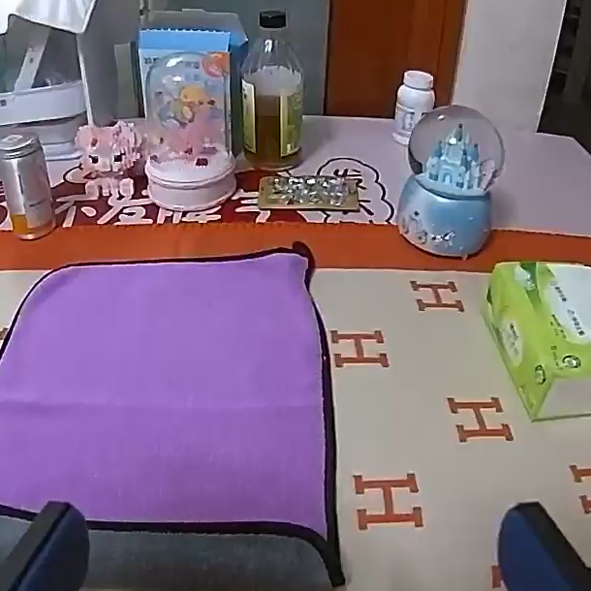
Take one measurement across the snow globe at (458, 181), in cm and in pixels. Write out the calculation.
Physical span ~ 8.2 cm
Opposite edges: (411, 174), (491, 187)
Span in the image = sqrt((491 - 411)**2 + (187 - 174)**2) = 81 px
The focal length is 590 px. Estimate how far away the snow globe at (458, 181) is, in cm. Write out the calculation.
Depth = focal length * physical span / span in the image = 590 * 8.2 / 81 = 59.7 cm
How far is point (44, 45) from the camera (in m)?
0.620
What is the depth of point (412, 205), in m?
0.585
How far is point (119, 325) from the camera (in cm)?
51.5
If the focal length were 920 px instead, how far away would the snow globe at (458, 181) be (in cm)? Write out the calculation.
Depth = focal length * physical span / span in the image = 920 * 8.2 / 81 = 93.1 cm
